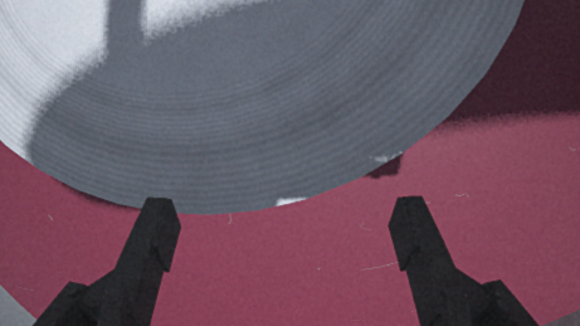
> How much lateral travel brings the tool tip in line with the plate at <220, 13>?
(A) right: 21 mm
(B) left: 21 mm
B
> How far is the surface at <388, 316> from where the fingertips are?
(A) 60 mm
(B) 195 mm
(C) 108 mm
(D) 350 mm
B
> Tell me whether the surface at <40, 256> sits left of the fingers.
(A) Yes
(B) No
A
> How far is it, along the gripper's heading, from the fingertips to the surface at <40, 256>?
(A) 25 mm
(B) 8 mm
(C) 14 mm
A
> The plate: still ahead of the fingertips after they advance 51 mm in the direction they face?
(A) Yes
(B) No
B
